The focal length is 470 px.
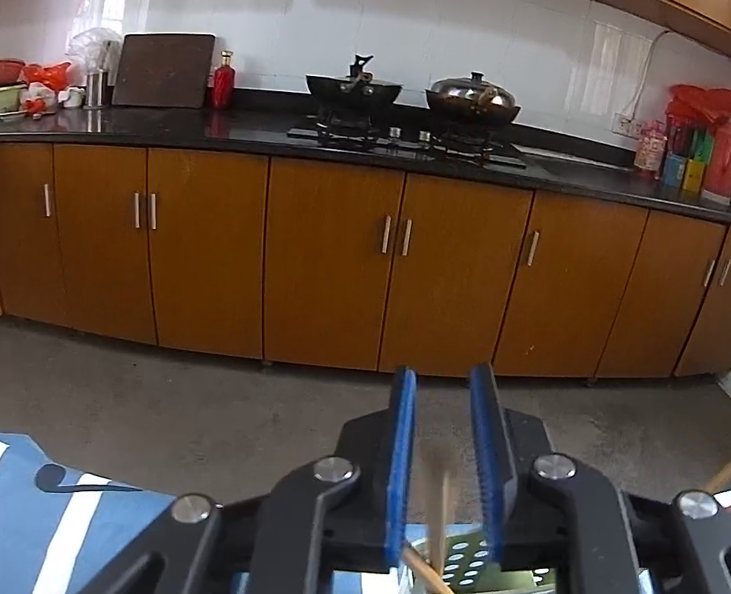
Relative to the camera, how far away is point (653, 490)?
1.125 m

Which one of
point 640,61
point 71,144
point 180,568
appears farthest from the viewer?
point 640,61

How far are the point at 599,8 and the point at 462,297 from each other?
131.9 centimetres

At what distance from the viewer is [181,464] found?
113.4 cm

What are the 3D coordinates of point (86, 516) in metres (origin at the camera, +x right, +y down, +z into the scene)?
(-0.249, 0.189, 0.318)

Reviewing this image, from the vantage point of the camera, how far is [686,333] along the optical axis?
1462mm

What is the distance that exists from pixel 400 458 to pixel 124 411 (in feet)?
4.676

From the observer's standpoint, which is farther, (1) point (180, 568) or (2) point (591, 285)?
(2) point (591, 285)

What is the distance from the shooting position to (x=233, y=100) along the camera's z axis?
162.3 centimetres

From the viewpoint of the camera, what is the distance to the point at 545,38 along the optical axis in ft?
4.984

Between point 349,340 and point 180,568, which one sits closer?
point 180,568

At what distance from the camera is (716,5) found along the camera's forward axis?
108.4 cm

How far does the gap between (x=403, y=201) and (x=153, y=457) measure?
0.993 meters

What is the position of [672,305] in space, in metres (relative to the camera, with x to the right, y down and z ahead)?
(1.085, 0.045, 1.405)

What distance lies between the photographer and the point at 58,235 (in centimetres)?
130.4

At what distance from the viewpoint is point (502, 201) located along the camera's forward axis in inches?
49.43

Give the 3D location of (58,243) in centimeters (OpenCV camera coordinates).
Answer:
(-104.5, -15.6, 131.6)

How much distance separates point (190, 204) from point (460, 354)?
95.8 cm

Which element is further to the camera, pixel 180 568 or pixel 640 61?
pixel 640 61

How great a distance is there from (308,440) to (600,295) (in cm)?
102.5

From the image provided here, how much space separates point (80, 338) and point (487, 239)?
4.864 ft

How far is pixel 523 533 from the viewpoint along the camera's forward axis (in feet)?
0.228

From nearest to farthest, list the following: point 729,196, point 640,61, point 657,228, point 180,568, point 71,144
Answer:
point 180,568 → point 71,144 → point 657,228 → point 729,196 → point 640,61
